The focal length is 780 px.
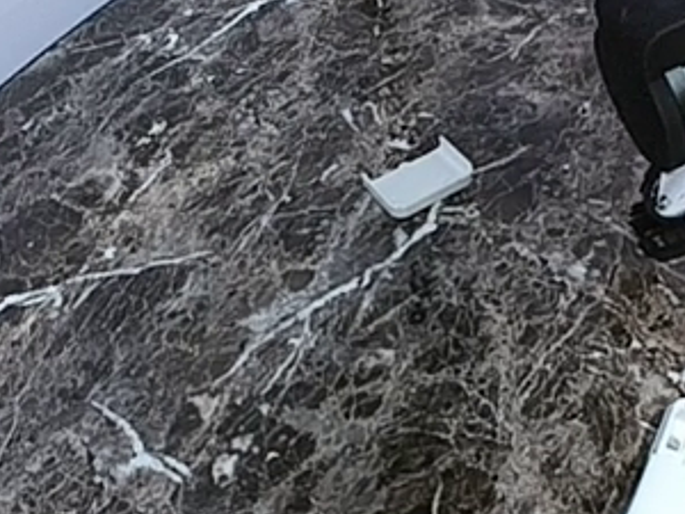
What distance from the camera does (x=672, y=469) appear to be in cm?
30.2

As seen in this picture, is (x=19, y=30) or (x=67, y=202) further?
(x=19, y=30)

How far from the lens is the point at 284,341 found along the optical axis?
38.9cm

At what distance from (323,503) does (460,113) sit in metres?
0.264

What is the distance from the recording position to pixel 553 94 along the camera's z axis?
0.486 meters

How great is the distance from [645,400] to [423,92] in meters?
0.250

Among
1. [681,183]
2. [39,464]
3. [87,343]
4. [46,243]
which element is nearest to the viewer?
[681,183]

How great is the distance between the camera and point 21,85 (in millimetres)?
578

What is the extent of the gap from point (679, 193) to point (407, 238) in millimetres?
148

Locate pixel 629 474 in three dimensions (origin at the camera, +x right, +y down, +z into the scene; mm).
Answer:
(127, 94, 320)

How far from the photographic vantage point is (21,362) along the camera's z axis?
15.84 inches

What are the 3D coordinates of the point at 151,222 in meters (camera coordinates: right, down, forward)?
(-0.113, -0.021, 0.456)

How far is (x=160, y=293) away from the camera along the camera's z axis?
42.0cm

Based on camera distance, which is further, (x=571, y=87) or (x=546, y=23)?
(x=546, y=23)

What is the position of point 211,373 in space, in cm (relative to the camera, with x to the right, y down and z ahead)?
(-6.5, 5.7, 38.2)

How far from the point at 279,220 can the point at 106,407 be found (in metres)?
0.143

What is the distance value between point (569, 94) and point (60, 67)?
1.260 feet

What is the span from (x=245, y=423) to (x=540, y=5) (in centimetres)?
38.2

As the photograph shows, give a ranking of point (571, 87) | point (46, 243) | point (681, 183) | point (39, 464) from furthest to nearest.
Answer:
1. point (571, 87)
2. point (46, 243)
3. point (39, 464)
4. point (681, 183)

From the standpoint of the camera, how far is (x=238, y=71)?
541 millimetres

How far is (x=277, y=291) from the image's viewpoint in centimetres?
41.0

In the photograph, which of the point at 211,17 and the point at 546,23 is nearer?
the point at 546,23

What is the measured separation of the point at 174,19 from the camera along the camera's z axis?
0.603m
